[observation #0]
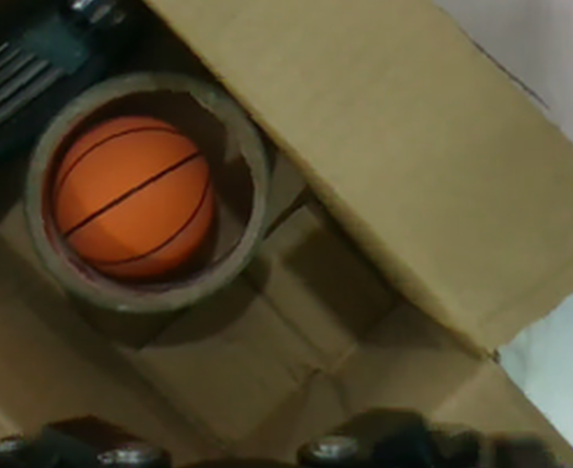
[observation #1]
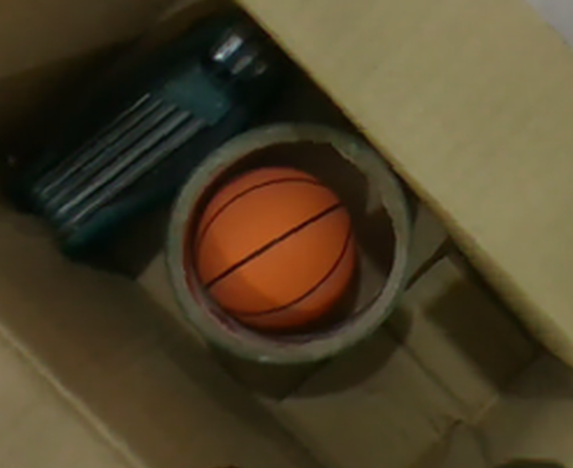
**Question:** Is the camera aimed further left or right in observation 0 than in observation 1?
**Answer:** Right.

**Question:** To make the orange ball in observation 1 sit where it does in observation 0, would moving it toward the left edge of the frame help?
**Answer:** Yes.

